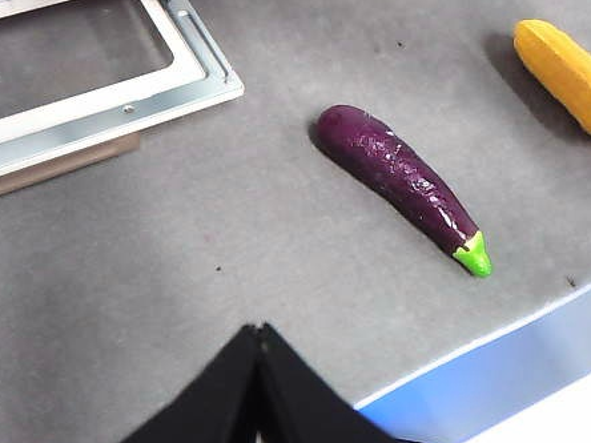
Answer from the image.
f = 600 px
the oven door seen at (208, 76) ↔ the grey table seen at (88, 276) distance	0.17 m
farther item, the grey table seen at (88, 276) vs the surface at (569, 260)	the surface at (569, 260)
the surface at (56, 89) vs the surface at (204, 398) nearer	the surface at (204, 398)
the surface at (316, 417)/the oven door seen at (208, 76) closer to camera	the surface at (316, 417)
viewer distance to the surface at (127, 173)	0.44 m
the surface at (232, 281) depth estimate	0.42 m
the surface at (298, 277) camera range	0.43 m
